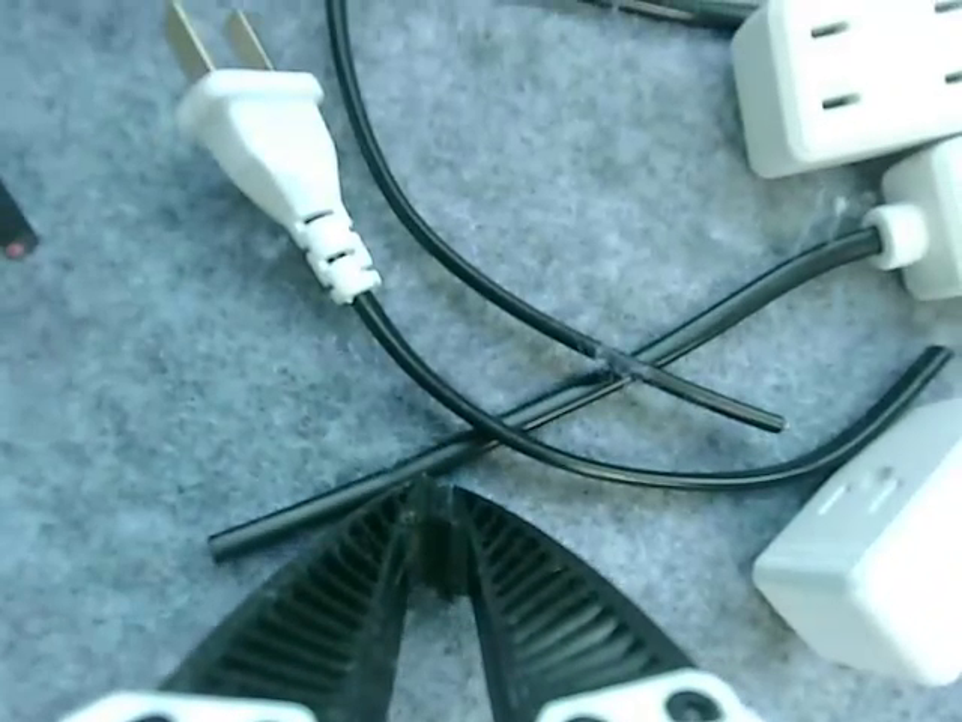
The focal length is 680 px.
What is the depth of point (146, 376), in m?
0.115
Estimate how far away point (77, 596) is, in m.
0.110
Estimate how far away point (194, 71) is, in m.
0.116
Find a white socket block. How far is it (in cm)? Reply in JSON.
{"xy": [860, 575], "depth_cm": 9.5}
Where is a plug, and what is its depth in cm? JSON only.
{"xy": [251, 113], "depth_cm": 10.5}
